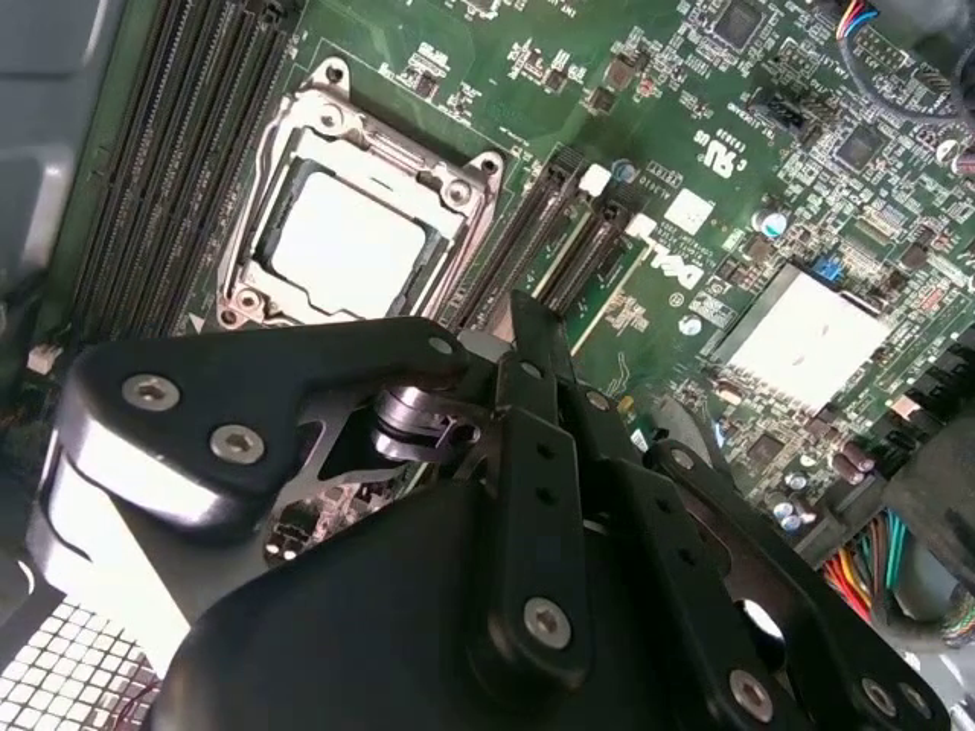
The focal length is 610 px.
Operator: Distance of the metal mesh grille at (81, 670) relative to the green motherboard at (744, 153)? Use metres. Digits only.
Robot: 0.289
